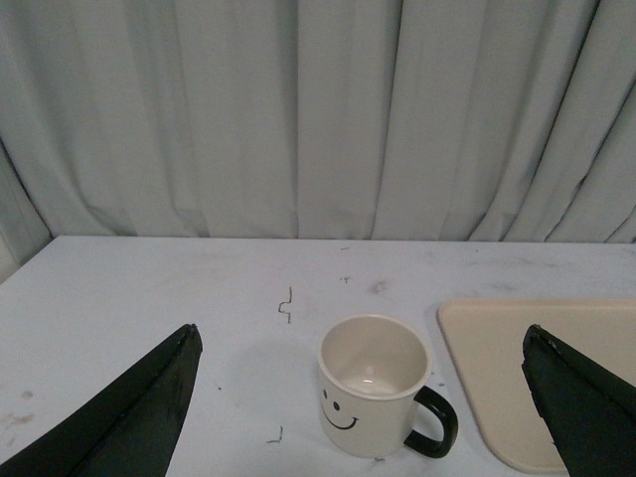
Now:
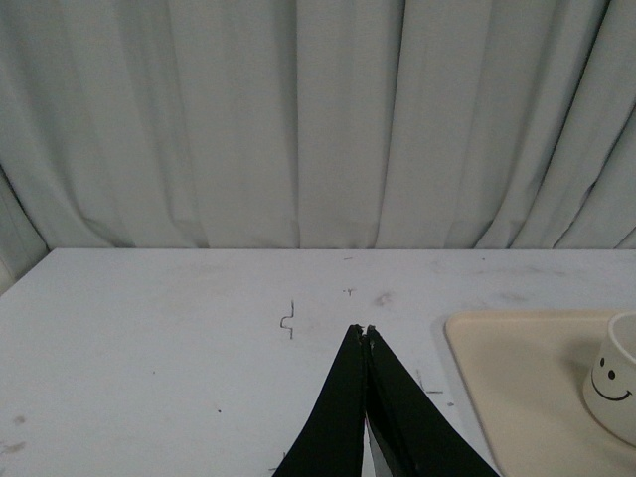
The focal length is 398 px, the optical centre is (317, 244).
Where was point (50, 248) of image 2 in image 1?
[53, 236]
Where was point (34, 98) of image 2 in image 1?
[42, 87]
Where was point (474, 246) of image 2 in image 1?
[468, 238]
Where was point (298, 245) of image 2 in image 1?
[297, 236]
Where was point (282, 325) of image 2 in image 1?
[280, 310]
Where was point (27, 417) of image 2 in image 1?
[35, 392]
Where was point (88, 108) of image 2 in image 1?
[95, 98]
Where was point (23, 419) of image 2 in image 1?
[31, 394]
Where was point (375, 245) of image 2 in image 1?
[371, 236]
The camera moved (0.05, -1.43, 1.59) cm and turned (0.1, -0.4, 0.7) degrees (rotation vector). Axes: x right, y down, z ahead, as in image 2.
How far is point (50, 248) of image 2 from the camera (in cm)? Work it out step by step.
Match in image 1: (53, 236)
Lens distortion: small
With the camera's turn undone = (53, 236) rotated by (-0.1, 0.4, -0.7) degrees = (57, 240)
Shift in y = 240 - 248 = -8 px, too small to triangulate
Depth ≈ 62.7 cm
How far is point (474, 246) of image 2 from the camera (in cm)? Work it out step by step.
Match in image 1: (468, 238)
Lens distortion: small
With the camera's turn undone = (468, 238) rotated by (-0.1, 0.4, -0.7) degrees = (471, 237)
Shift in y = 237 - 246 = -9 px, too small to triangulate
Depth ≈ 61.8 cm
